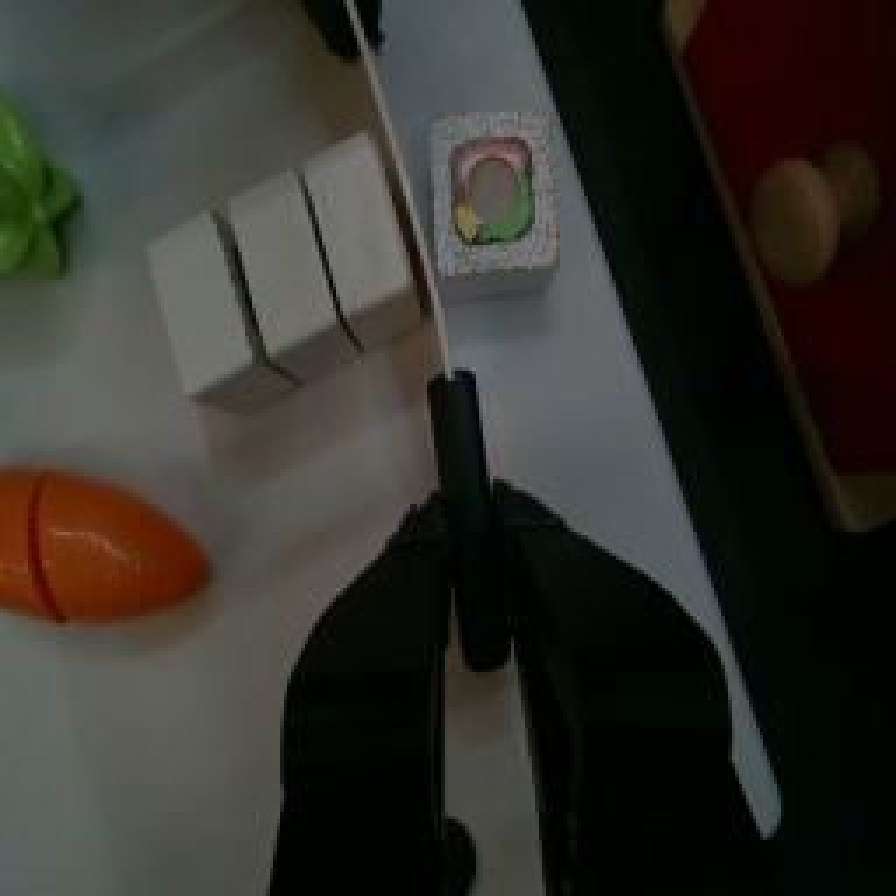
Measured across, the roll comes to 22 mm.
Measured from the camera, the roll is 161 mm away.
